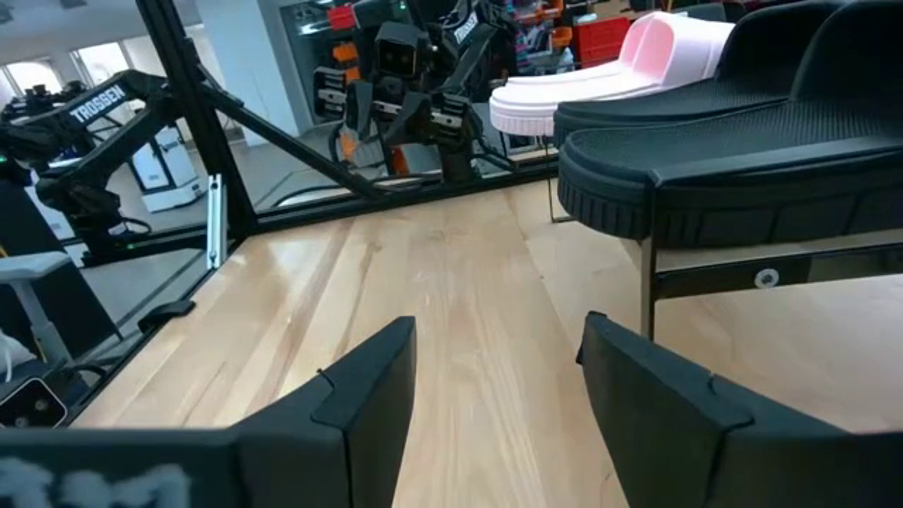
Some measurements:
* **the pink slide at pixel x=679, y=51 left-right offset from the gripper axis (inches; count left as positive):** -6
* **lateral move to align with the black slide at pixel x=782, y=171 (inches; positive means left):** -3
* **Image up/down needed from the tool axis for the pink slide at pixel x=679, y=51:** up
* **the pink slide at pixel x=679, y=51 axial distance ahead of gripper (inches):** 9
